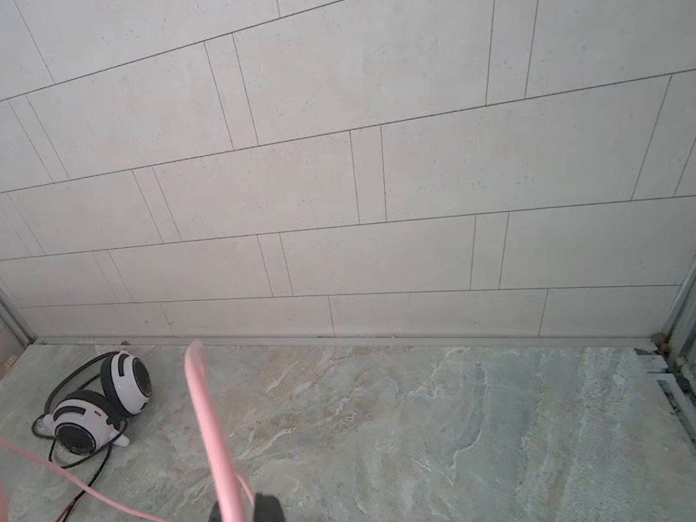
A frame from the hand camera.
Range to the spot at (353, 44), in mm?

487

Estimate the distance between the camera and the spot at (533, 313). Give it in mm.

688

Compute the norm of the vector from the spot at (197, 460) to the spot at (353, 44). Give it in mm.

548

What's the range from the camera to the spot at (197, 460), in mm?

542

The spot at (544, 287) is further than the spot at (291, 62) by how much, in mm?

165

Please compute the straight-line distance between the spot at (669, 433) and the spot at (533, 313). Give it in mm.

193

